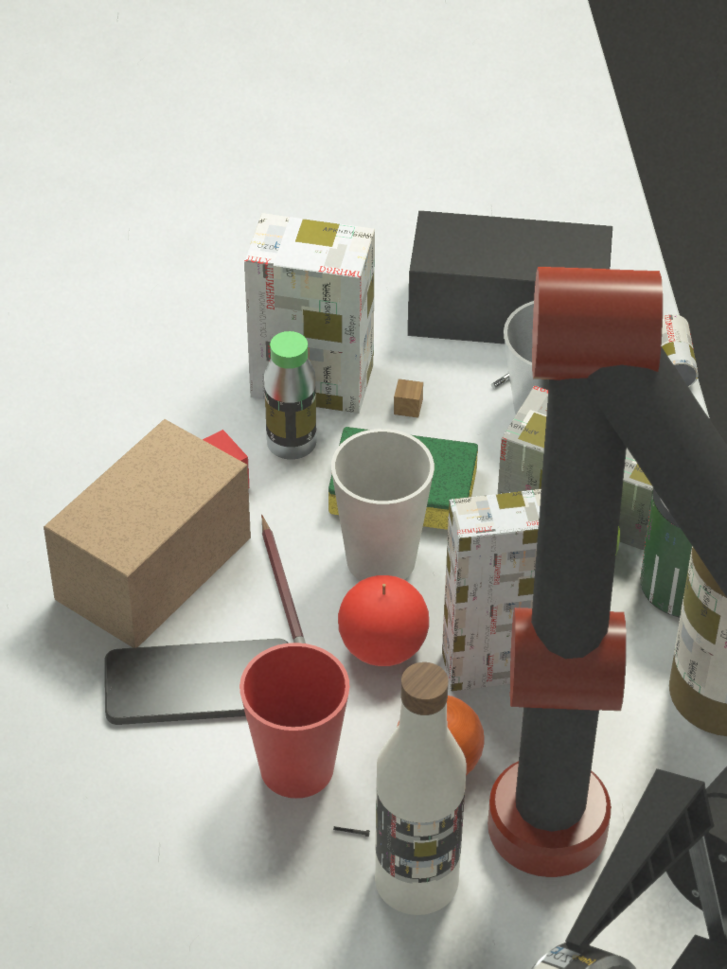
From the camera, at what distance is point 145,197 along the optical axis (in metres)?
2.103

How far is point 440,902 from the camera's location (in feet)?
5.161

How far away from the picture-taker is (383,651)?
168.8 centimetres

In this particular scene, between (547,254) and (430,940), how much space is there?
0.647 meters

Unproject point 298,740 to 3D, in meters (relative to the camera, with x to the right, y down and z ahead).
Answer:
(-0.046, 0.180, 1.574)

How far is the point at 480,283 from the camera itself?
192.0 cm

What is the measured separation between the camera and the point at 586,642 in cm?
144.0

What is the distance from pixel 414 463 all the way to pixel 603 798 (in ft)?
1.024

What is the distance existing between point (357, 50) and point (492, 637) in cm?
81.4

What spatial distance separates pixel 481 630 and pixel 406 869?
0.208 metres

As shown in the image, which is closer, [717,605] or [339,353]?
[717,605]

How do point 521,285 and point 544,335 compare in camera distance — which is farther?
point 521,285

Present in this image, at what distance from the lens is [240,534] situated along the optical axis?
5.893 feet

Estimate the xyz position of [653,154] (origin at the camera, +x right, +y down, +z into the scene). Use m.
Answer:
(0.448, -0.510, 3.457)

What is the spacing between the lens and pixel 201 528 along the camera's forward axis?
1.735 m

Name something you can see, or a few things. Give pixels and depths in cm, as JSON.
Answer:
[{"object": "box", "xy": [487, 584], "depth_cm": 162.1}, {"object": "pencil", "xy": [282, 583], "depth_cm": 177.2}]

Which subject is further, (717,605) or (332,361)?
(332,361)

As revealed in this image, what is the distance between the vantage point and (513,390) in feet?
6.181
